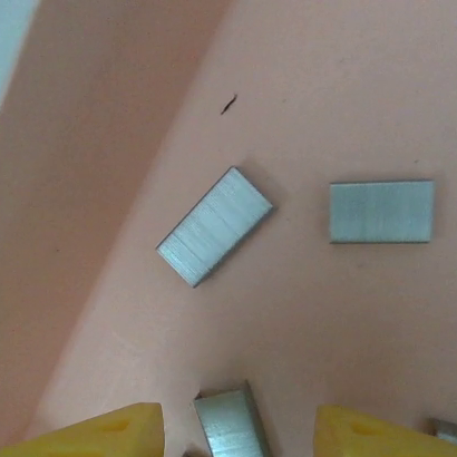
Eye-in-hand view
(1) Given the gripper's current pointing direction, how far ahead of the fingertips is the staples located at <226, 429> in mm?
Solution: around 6 mm
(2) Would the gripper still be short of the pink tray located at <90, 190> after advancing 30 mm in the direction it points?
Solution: nope
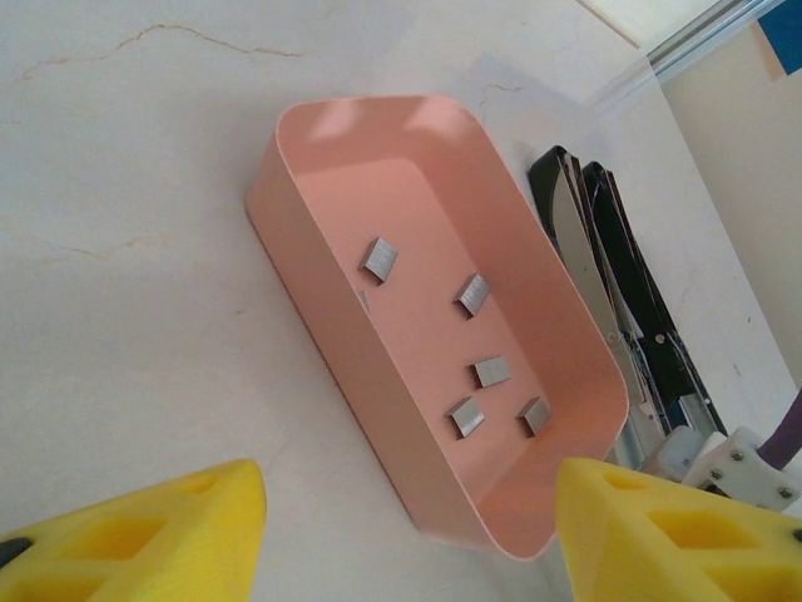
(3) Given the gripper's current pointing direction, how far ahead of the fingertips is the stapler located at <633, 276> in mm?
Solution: around 259 mm
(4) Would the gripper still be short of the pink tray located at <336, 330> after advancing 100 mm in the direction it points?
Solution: nope
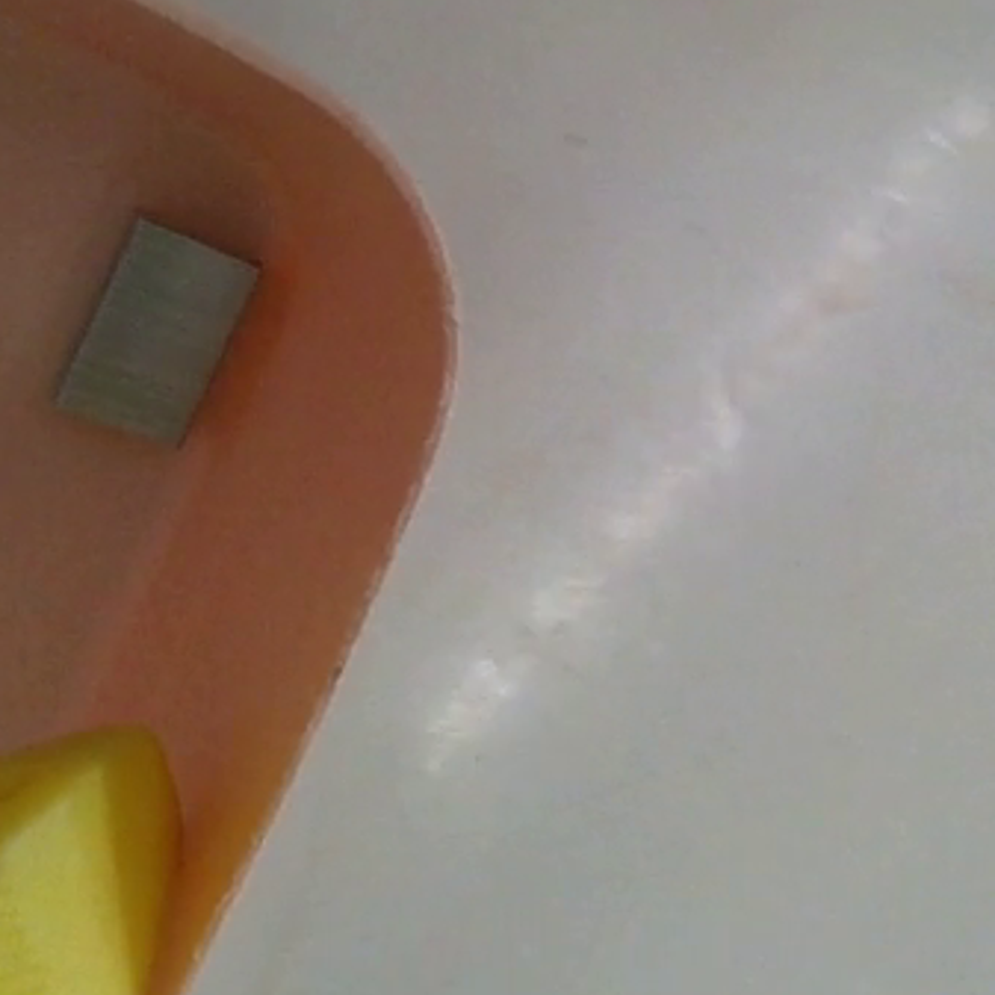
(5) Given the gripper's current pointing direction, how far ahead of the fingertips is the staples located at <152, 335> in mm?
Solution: around 33 mm
